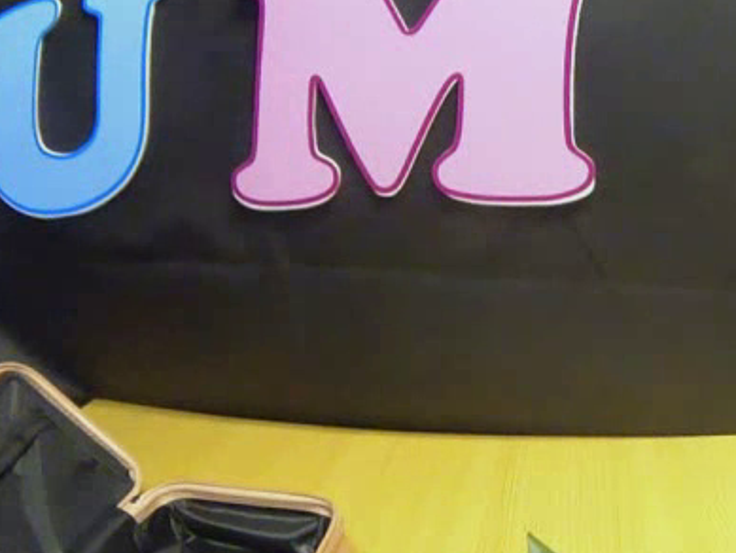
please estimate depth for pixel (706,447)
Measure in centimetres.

58.4 centimeters

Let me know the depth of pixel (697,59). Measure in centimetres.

46.3 centimeters

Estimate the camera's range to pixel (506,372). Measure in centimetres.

64.1 centimeters

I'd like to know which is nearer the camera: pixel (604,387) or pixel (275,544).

pixel (275,544)

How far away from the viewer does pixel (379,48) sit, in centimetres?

53.4 centimeters

